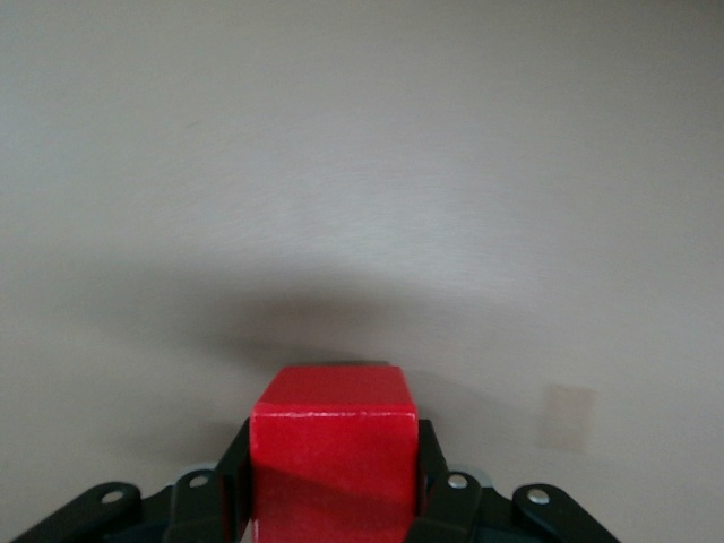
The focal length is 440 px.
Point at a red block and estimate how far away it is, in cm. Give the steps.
Position in the image: (333, 429)
Opposite edges: (251, 453), (416, 453)
Span in the image = 416 - 251 = 165 px
True span ≈ 4.8 cm
Distance = focal length × true span / span in the image = 440 × 4.8 / 165 = 12.8 cm
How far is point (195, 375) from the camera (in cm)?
18.5
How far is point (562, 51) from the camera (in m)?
0.191
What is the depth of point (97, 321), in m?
0.182
